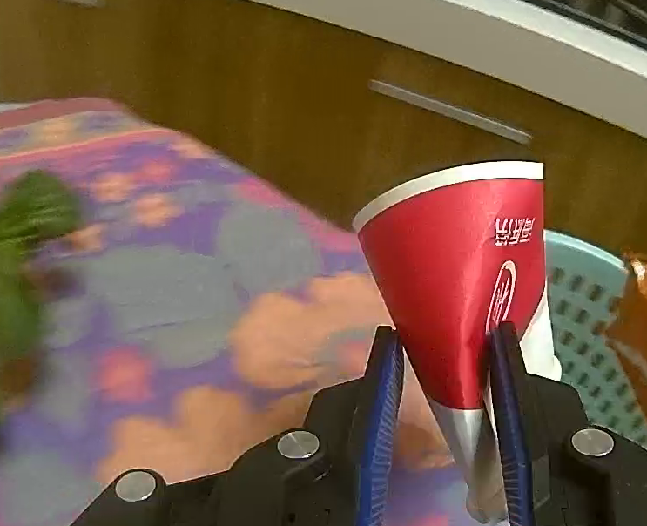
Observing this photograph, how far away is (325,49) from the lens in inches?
17.87

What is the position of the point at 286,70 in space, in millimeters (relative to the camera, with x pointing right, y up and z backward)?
(-41, 179, -486)

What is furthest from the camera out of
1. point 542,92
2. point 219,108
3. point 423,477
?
point 219,108

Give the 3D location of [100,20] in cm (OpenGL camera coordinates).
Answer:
(-27.1, 26.3, -53.4)

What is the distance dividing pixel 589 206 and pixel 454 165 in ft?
0.438

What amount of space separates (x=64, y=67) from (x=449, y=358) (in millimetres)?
672

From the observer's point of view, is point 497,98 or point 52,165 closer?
point 52,165

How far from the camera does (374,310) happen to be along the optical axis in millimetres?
277

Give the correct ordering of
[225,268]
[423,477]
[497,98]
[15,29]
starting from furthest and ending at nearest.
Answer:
1. [15,29]
2. [497,98]
3. [225,268]
4. [423,477]

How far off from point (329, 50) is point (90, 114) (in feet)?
0.711

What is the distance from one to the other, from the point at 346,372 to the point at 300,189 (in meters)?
0.349

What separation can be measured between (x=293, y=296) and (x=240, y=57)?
12.38 inches

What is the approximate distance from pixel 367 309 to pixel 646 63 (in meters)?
0.320

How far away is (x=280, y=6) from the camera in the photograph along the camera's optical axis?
1.421ft

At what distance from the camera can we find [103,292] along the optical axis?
26.3 cm

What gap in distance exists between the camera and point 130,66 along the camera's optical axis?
0.559m

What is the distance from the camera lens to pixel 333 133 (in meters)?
0.509

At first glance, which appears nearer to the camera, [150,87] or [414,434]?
[414,434]

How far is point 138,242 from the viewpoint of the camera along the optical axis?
29.1cm

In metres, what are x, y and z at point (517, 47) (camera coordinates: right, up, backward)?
(0.146, 0.168, -0.371)

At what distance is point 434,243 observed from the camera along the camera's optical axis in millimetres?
113

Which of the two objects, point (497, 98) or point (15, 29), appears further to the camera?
point (15, 29)

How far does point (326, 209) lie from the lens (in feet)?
1.880
